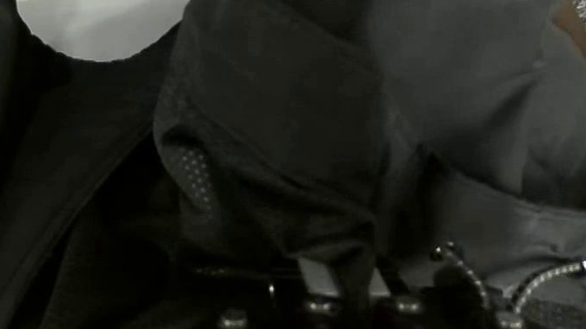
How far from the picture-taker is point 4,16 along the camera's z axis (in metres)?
0.221

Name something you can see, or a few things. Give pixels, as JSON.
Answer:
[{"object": "jacket", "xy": [298, 91]}]

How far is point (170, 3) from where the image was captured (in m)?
0.470

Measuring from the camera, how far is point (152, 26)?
0.452m

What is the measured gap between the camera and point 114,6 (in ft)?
1.564
